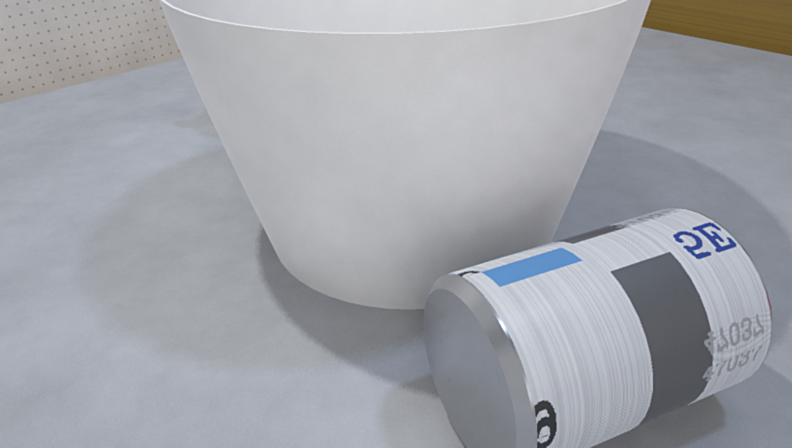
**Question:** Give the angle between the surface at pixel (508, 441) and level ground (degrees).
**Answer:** 90

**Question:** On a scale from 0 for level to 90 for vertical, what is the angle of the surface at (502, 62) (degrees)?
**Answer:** 80

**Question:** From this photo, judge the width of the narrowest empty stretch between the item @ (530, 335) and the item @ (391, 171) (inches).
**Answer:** 1.1

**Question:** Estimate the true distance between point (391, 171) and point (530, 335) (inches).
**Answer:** 3.6

